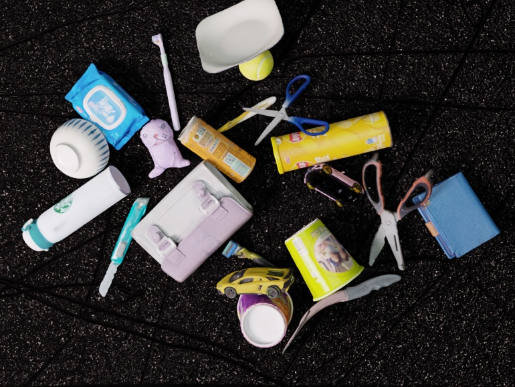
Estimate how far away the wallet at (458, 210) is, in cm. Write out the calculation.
Endpoints: (435, 185), (475, 248)
Actual span ≈ 13.8 cm
Apparent span = √((475 − 435)² + (248 − 185)²) = 75 px
Focal length ≈ 610 px
Depth = focal length × actual span ÷ apparent span = 610 × 13.8 ÷ 75 = 112.2 cm
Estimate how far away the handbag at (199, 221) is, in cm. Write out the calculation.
Endpoints: (153, 258), (231, 184)
Actual span ≈ 20.5 cm
Apparent span = √((231 − 153)² + (258 − 184)²) = 108 px
Depth = focal length × actual span ÷ apparent span = 610 × 20.5 ÷ 108 = 115.8 cm
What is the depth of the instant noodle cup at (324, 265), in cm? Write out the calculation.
Endpoints: (301, 229), (341, 288)
Actual span ≈ 13.4 cm
Apparent span = √((341 − 301)² + (288 − 229)²) = 71 px
Depth = focal length × actual span ÷ apparent span = 610 × 13.4 ÷ 71 = 115.1 cm
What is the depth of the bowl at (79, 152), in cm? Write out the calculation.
Endpoints: (49, 147), (109, 147)
Actual span ≈ 11.5 cm
Apparent span = 109 − 49 = 60 px
Depth = focal length × actual span ÷ apparent span = 610 × 11.5 ÷ 60 = 116.9 cm
